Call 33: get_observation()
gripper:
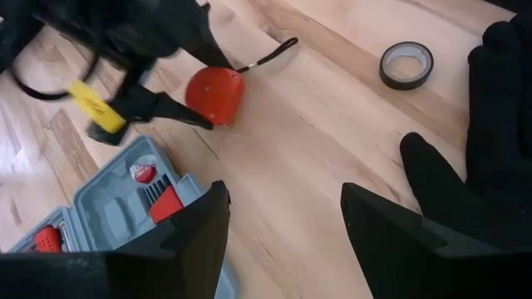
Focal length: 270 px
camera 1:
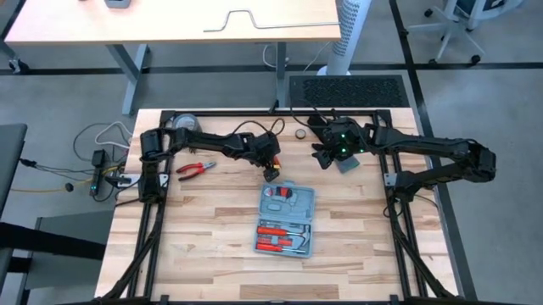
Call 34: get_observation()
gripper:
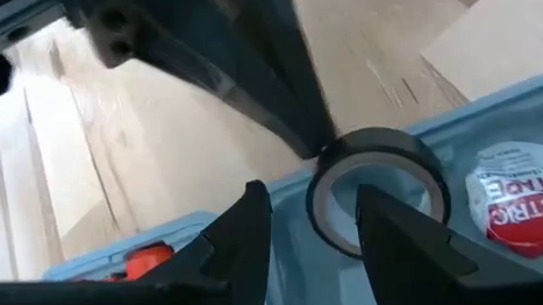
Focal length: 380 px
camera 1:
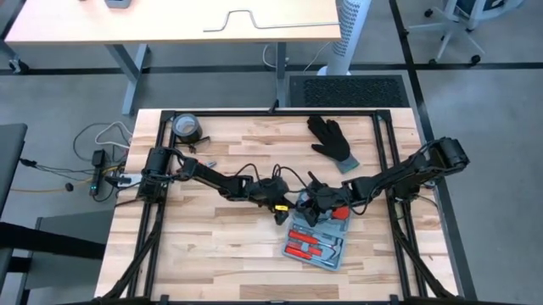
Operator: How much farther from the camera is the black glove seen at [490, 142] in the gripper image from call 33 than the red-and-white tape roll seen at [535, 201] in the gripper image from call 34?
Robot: 0.087 metres
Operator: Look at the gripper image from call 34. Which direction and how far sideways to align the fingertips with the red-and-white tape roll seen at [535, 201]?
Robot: 0.060 metres to the right
